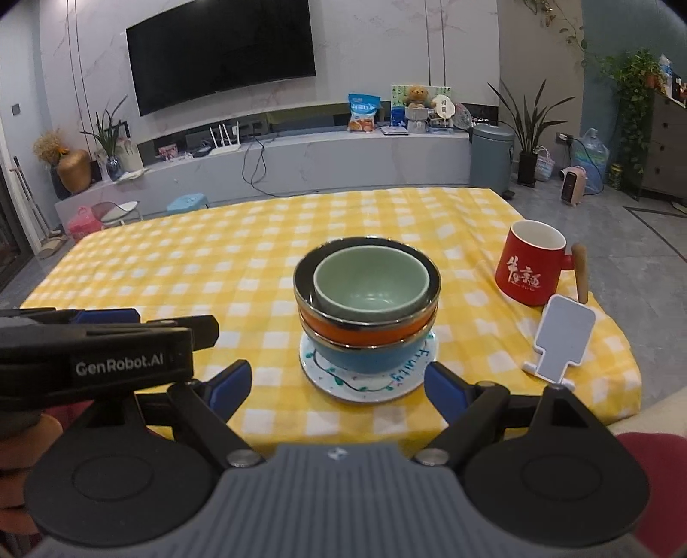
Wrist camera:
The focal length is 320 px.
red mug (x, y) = (x=530, y=264)
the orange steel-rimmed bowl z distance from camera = 236 mm.
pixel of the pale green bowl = (x=371, y=279)
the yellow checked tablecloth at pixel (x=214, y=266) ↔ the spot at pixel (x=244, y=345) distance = 205 mm.
